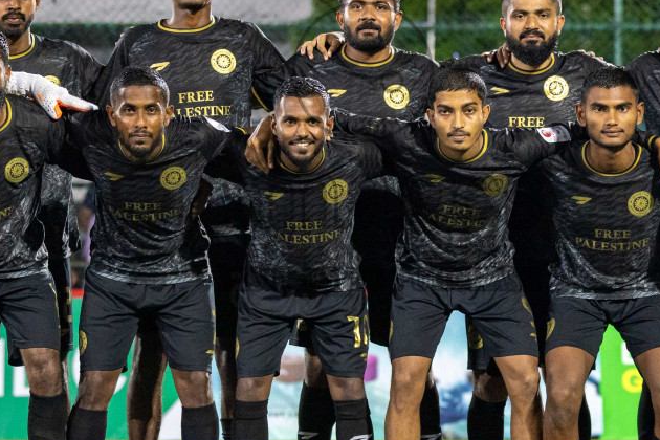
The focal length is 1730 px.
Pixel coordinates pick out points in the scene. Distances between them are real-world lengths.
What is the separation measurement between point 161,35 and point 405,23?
531cm

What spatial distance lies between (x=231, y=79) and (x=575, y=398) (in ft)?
6.83

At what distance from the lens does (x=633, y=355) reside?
6.97 meters

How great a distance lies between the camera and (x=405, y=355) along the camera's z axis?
696 centimetres

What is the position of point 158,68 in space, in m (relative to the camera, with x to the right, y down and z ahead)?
(-0.75, -0.67, 7.61)

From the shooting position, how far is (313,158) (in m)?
6.87

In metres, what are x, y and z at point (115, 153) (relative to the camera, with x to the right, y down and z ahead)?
(-0.86, -0.27, 6.98)

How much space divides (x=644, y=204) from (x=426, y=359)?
1072 mm

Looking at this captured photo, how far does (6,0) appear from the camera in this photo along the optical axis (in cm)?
756

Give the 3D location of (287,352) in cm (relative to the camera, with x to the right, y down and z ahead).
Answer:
(-31, 98, 1289)

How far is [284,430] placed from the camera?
13.0 m

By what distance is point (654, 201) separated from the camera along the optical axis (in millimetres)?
6892

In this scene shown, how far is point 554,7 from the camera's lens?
728 centimetres

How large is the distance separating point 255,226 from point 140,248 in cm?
47

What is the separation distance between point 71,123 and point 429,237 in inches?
60.7

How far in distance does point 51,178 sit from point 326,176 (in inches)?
54.5

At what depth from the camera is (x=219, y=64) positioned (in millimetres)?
7644

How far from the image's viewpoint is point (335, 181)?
22.9 ft
